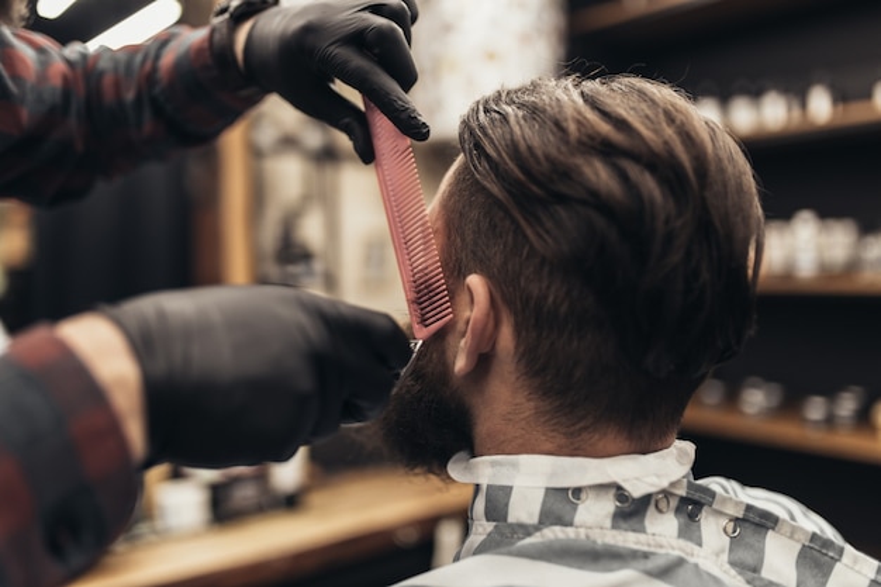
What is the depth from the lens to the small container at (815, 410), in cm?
304.1
